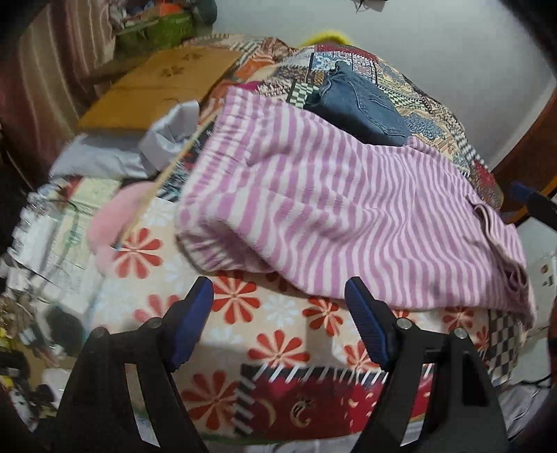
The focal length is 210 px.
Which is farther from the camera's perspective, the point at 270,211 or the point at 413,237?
the point at 413,237

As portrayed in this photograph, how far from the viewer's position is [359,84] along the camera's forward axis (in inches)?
14.09

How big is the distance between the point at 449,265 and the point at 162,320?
0.235 metres

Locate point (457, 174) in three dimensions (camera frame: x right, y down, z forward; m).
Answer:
(0.329, -0.093, 0.280)

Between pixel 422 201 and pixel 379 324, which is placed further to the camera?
pixel 422 201

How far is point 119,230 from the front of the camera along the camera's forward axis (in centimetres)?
32.4

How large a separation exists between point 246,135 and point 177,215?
0.090 meters

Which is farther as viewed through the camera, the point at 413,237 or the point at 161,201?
the point at 413,237

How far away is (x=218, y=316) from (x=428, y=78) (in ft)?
6.604

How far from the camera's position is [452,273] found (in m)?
0.152

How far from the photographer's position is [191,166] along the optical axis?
0.574ft

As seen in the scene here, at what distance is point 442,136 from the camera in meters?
0.369

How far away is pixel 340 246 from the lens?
0.170 meters

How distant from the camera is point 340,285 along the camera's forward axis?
0.511 feet

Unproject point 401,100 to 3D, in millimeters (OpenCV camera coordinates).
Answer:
(381, -385, 493)

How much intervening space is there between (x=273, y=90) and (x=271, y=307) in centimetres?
42.6

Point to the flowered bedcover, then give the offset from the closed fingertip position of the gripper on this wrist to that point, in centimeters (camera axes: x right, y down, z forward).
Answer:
[243,335], offset (-2.2, 3.5, -0.8)

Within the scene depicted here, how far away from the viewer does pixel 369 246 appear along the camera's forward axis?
18.1cm
